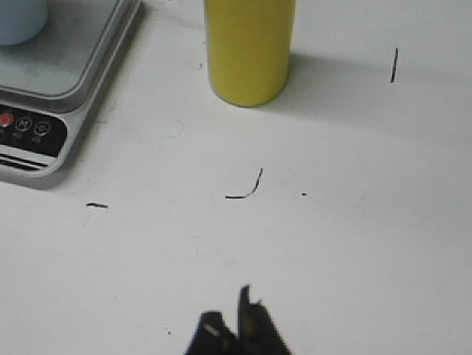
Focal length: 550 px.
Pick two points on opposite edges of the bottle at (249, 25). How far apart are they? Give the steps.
Actual size: about 6.0 cm
Edge pixels: (205, 25), (292, 25)
Size in pixels = 292 - 205 = 87 px
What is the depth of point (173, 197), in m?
0.401
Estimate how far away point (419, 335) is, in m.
0.350
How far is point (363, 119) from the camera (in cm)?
43.5
